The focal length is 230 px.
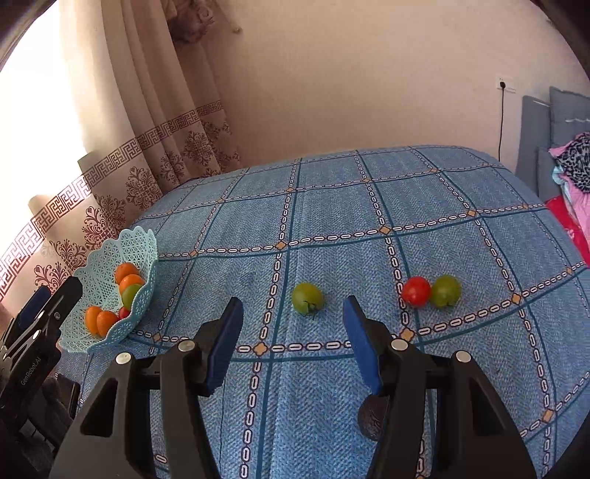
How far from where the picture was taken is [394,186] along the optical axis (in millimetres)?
311

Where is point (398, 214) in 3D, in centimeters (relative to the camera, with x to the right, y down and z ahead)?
(13.1, -3.5, 26.2)

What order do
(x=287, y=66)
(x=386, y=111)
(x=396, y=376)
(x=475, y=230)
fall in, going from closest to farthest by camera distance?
(x=396, y=376) → (x=475, y=230) → (x=287, y=66) → (x=386, y=111)

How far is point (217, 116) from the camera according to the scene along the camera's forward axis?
35.44 inches

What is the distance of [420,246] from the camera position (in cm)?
21.9

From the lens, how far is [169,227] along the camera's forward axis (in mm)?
361

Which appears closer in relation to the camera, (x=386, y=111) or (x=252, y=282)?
(x=252, y=282)

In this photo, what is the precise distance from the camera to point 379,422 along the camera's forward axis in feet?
0.322

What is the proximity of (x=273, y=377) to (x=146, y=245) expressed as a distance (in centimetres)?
25.6

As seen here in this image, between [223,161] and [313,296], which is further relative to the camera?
[223,161]

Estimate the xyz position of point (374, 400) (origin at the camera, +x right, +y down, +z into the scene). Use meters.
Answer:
(0.052, 0.102, 0.114)

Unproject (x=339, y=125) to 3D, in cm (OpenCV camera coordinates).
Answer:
(21.5, -54.9, 94.4)

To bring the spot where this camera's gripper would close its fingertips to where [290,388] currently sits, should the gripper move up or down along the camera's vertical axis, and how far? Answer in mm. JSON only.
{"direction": "down", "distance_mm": 76}

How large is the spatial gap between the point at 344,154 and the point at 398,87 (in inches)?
28.24

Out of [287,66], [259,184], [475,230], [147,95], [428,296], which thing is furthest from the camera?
[287,66]

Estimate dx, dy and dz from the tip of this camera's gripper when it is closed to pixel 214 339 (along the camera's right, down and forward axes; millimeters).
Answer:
(-32, 2, -49)

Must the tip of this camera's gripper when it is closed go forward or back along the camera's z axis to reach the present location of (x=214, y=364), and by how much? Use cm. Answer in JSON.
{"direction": "back", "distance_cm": 5.9}

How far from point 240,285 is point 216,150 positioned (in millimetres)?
941

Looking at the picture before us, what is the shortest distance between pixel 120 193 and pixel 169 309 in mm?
468

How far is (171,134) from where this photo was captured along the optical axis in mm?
577

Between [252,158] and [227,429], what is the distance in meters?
1.145

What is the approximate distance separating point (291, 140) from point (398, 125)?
0.527 m

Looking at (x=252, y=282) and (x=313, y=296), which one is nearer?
(x=313, y=296)

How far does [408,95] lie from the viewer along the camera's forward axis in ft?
2.575

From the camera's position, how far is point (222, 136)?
0.962 meters

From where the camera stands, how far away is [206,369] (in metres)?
0.066

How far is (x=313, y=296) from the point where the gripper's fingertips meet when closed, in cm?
6.0
